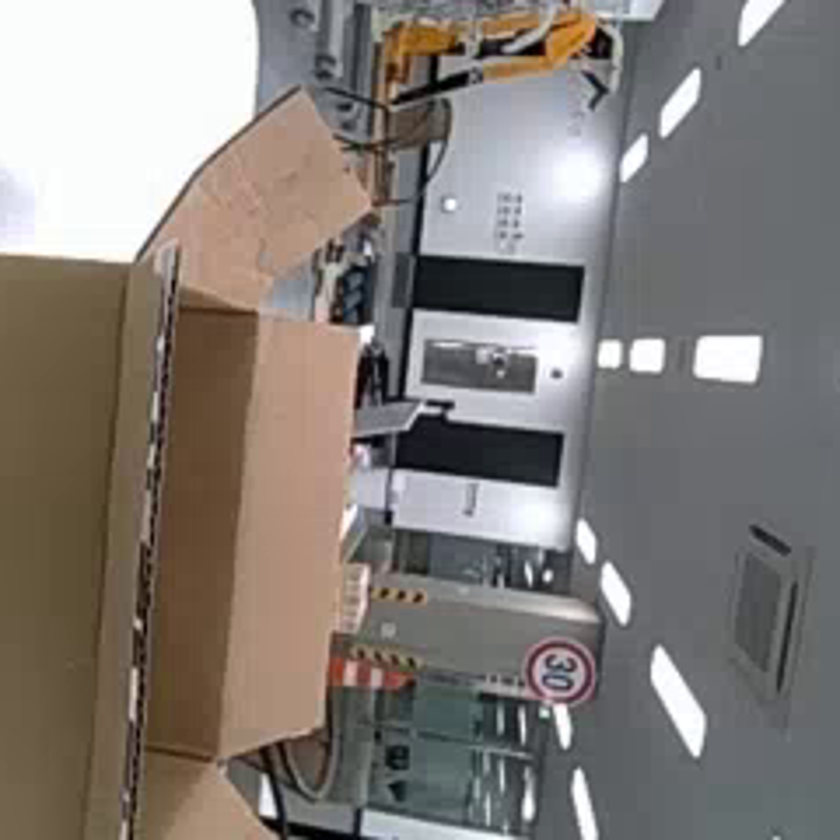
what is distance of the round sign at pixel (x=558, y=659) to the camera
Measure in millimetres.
4880 mm
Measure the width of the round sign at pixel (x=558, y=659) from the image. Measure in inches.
17 in
